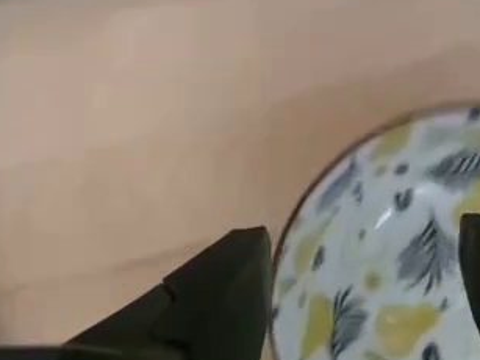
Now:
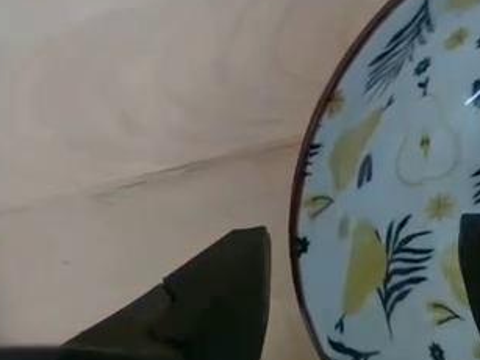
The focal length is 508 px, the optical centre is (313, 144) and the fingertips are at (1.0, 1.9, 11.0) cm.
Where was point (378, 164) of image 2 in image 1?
[328, 253]
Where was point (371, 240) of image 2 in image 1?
[322, 307]
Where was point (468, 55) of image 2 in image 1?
[389, 179]
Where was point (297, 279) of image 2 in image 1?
[271, 333]
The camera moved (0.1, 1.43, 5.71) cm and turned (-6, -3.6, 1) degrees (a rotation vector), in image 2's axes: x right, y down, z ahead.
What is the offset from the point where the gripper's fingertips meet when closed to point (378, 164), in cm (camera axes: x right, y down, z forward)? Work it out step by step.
In image 1: (328, 253)
Lens distortion: small
Without the rotation = (328, 253) rotated by (6, 3.6, -1) degrees = (361, 198)
Shift in y = 198 - 164 = 34 px
Pixels from centre = 198 - 144 = 54 px
Depth = (focal length × move down - pixels from centre × move ahead) / shift = (508 × 1.43 - 54 × 5.71) / 34 = (726.44 - 308.34) / 34 = 418.1 / 34 = 12.3 cm
Right of the camera = (x - centre x) × depth / focal length = (378 - 313) × 12.3 / 508 = 1.6 cm
Down from the camera = (y - centre y) × depth / focal length = (164 - 144) × 12.3 / 508 = 0.5 cm
Offset = (right, down, depth) - fingertips = (1.6, 0.5, 12.3) - (1.0, 1.9, 11.0) = (0.6, -1.4, 1.3) cm
Would the fingertips close on that exact spot? no
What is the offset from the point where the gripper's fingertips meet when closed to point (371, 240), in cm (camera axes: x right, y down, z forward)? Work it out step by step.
In image 1: (322, 307)
Lens distortion: small, but the shift is too small to rely on once the turn is undone
Estimated depth ≈ 12.0 cm
Right of the camera = (x - centre x) × depth / focal length = (371 - 313) × 12.0 / 508 = 1.4 cm
Down from the camera = (y - centre y) × depth / focal length = (240 - 144) × 12.0 / 508 = 2.3 cm
Offset = (right, down, depth) - fingertips = (1.4, 2.3, 12.0) - (1.0, 1.9, 11.0) = (0.4, 0.4, 1.0) cm
Would the fingertips close on that exact spot? maybe
